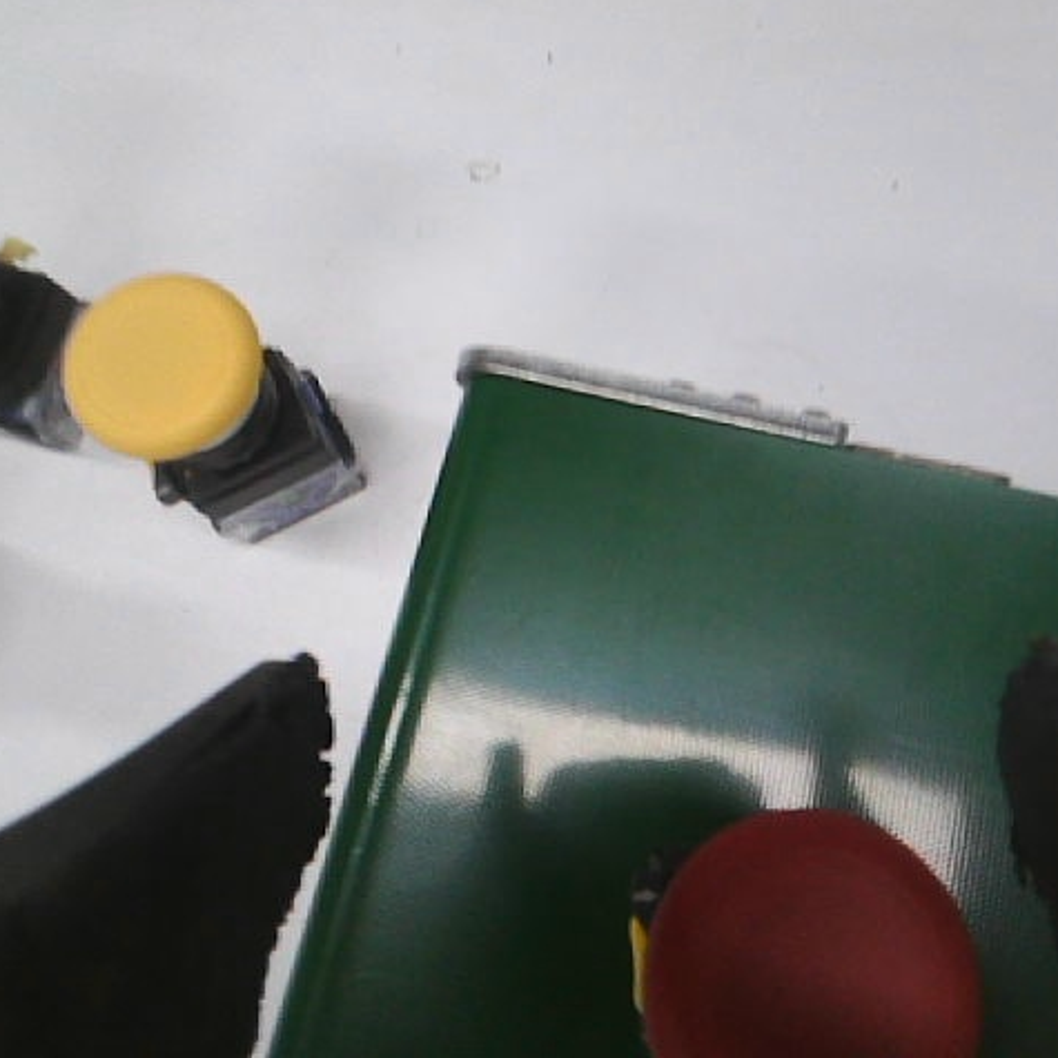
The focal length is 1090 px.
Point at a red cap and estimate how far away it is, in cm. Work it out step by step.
Location: (805, 936)
Edge pixels: (651, 934), (967, 934)
Span in pixels = 967 - 651 = 316 px
True span: about 3.8 cm
Distance = focal length * true span / span in pixels = 1090 * 3.8 / 316 = 13.1 cm
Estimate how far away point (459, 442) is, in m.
0.220
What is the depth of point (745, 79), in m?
0.320
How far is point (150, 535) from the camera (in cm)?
28.3
